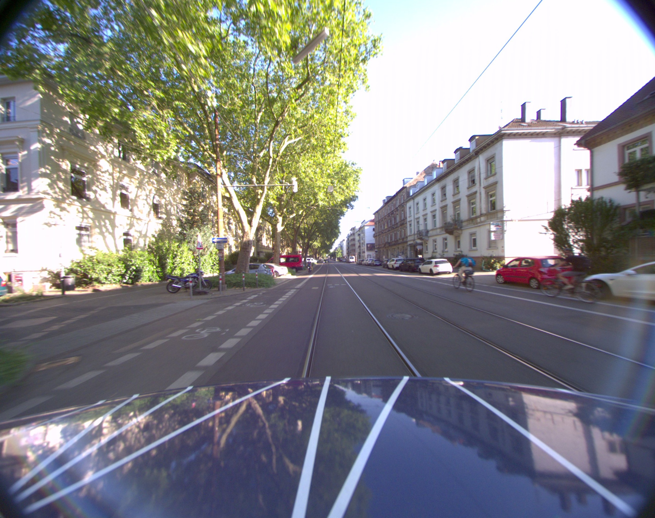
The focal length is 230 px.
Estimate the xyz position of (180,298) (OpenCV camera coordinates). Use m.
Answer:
(-7.14, 1.77, 11.08)

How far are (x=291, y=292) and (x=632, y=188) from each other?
16920mm

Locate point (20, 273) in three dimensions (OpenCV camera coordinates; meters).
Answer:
(-17.68, 0.71, 13.18)

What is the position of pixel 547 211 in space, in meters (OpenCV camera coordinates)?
(19.32, -4.44, 20.28)

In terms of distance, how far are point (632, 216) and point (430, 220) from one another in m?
24.3

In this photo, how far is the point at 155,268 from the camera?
1691 cm

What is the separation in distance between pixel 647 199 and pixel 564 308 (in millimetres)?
10325

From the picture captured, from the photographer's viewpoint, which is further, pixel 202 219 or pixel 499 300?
pixel 202 219

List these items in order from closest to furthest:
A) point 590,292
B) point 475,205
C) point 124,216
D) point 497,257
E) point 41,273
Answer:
1. point 590,292
2. point 41,273
3. point 124,216
4. point 497,257
5. point 475,205

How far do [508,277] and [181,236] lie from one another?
25.2 m

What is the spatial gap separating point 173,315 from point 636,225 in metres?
20.2

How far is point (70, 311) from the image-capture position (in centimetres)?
865

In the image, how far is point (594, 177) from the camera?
13608 mm

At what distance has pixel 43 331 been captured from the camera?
6314 mm

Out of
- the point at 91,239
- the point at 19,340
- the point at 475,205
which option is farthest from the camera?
the point at 475,205

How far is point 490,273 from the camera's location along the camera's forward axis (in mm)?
20272

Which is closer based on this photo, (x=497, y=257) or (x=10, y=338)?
(x=10, y=338)

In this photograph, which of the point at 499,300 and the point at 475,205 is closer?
the point at 499,300

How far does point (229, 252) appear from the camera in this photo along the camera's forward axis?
38667 mm

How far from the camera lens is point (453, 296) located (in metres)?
9.46

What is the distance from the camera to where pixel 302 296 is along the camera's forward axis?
10.6 metres

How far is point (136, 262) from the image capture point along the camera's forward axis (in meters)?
14.8

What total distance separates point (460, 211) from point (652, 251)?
18.3 metres
